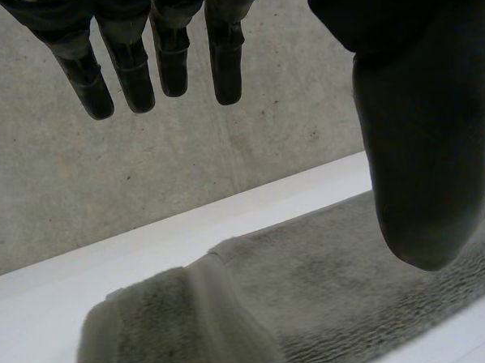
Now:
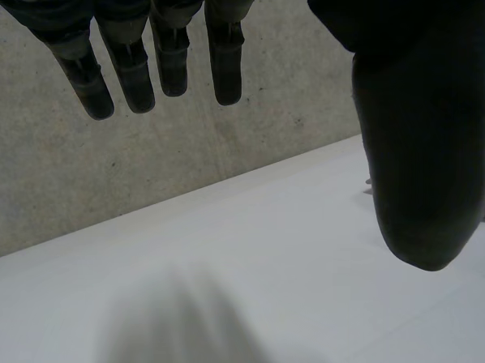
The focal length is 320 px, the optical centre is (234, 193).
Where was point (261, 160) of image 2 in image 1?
[276, 173]
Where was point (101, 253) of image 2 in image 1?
[118, 269]
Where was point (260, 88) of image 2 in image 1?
[275, 101]
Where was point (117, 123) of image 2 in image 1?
[132, 137]
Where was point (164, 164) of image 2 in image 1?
[178, 177]
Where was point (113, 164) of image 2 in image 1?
[128, 178]
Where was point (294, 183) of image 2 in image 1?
[311, 198]
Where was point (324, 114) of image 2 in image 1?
[340, 127]
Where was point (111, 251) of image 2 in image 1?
[128, 268]
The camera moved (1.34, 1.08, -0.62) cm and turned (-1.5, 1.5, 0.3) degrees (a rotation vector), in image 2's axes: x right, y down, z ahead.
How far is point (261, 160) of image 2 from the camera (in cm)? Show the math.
Same point in image 1: (276, 173)
Lens distortion: small
With the camera's turn undone = (276, 173) rotated by (1.5, -1.5, -0.3) degrees = (267, 164)
Shift in x = 267 − 261 = 6 px, too small to triangulate
Depth by eye ≈ 72.6 cm
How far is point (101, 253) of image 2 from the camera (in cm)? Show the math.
Same point in image 1: (118, 269)
Lens distortion: small
With the camera's turn undone = (118, 269) rotated by (1.5, -1.5, -0.3) degrees = (110, 262)
Shift in x = 110 − 101 = 9 px, too small to triangulate
Depth by eye ≈ 42.1 cm
